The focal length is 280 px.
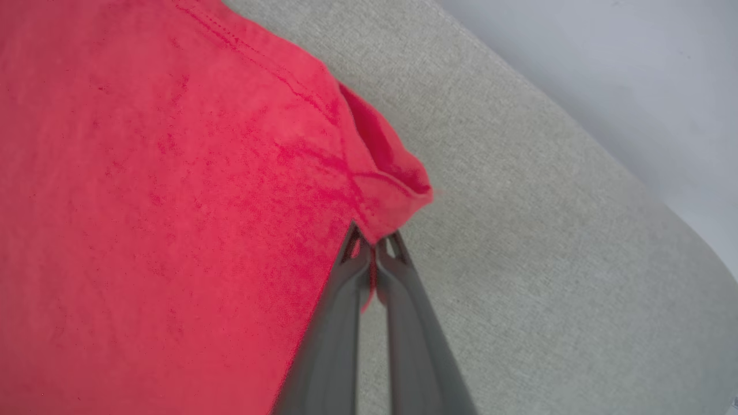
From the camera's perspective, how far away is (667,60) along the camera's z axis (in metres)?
0.216

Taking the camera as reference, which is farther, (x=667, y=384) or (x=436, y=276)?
(x=667, y=384)

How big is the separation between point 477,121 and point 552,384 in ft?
0.642

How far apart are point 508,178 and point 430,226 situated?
6.3cm

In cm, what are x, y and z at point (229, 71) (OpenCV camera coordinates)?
(-7.7, -7.4, 15.6)

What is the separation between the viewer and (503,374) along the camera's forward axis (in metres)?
0.190

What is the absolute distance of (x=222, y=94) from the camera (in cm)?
15.5

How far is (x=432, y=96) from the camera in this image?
17.4 centimetres

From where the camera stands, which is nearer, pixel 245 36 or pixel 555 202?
pixel 245 36

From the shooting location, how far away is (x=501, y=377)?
19.0 centimetres

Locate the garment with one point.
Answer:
(145, 202)

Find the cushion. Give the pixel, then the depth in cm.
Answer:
(548, 230), 19.2 cm

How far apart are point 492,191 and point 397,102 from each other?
0.274 ft

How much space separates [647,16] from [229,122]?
1.009 feet

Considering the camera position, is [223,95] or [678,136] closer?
[223,95]

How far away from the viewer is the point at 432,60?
174mm

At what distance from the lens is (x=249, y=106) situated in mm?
156

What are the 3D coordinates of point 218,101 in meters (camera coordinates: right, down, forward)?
(-0.082, -0.057, 0.154)

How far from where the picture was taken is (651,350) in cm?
21.4
